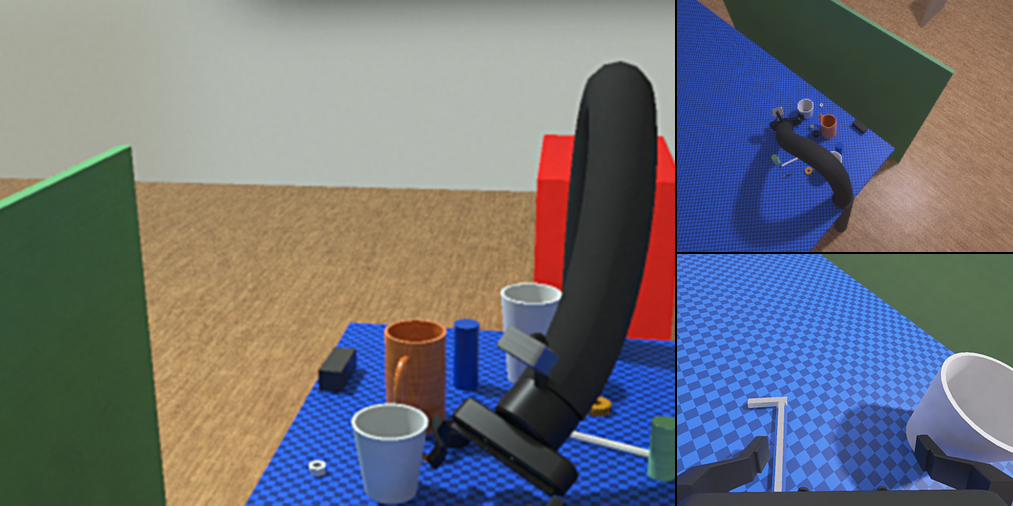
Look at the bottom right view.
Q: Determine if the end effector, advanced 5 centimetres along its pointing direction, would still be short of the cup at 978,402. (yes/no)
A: no
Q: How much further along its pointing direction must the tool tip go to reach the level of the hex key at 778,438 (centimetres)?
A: 1.5 centimetres
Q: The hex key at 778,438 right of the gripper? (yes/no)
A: no
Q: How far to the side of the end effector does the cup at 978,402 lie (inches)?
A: right by 4.6 inches
